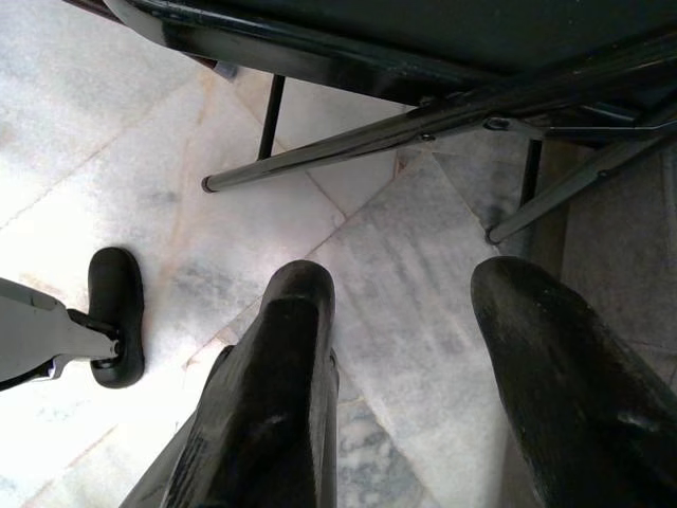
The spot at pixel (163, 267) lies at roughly 631 millimeters from the camera.
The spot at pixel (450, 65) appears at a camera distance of 240 millimeters.
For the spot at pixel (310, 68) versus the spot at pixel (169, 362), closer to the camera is the spot at pixel (310, 68).
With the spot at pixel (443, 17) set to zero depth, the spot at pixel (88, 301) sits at 396 millimeters.
